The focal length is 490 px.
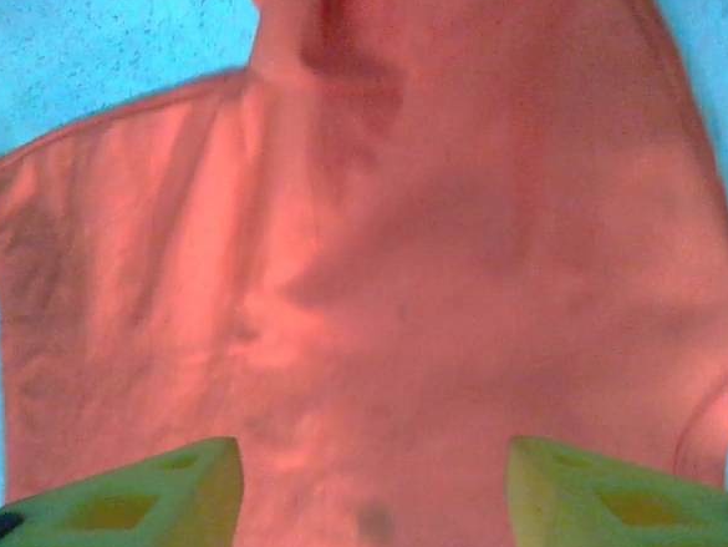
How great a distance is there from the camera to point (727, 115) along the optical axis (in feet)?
0.50

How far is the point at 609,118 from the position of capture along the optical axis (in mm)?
170

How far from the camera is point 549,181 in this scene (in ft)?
0.59

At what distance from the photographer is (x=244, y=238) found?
27.1 cm

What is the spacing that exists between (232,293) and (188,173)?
0.264 feet

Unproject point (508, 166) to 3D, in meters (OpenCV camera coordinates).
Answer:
(0.056, -0.042, 0.190)

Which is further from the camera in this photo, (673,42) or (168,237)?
(168,237)

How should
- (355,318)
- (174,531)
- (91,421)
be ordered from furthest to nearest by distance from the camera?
1. (91,421)
2. (355,318)
3. (174,531)

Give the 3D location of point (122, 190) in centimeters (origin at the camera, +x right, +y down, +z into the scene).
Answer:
(-16.7, -5.8, 33.6)

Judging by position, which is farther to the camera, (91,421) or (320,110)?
(91,421)

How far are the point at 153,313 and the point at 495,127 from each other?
24.4cm

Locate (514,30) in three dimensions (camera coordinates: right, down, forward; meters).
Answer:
(0.058, -0.093, 0.187)

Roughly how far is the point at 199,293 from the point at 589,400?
218mm

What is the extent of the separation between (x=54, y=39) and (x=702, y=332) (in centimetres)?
46.8

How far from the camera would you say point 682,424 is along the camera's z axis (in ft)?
0.52

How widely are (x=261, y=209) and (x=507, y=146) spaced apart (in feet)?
0.44

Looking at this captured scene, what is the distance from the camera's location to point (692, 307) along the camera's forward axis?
15.8 cm

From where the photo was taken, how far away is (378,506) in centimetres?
22.6

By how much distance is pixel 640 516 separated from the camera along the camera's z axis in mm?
71

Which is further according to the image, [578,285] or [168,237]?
[168,237]

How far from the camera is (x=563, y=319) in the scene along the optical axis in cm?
18.0

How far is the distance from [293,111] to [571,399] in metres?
0.18

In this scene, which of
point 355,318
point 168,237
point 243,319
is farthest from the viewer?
point 168,237
